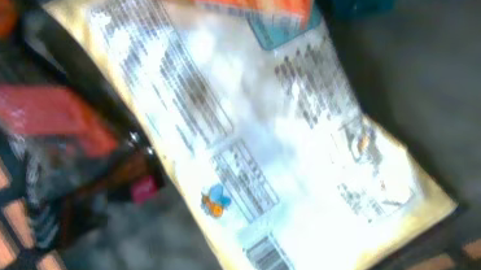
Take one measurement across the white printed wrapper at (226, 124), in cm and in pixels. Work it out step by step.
Actual size ≈ 10.0 cm
Opposite edges: (165, 165), (335, 55)
Apparent size = √((335 − 165)² + (165 − 55)²) = 202 px
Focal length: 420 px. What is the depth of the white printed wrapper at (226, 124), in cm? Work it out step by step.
Depth = focal length × actual size / apparent size = 420 × 10.0 / 202 = 20.8 cm
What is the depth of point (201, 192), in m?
0.21
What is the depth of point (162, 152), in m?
0.21
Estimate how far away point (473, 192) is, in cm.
25.7
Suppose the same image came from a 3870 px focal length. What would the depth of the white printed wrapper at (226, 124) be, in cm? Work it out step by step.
Depth = focal length × actual size / apparent size = 3870 × 10.0 / 202 = 191.6 cm
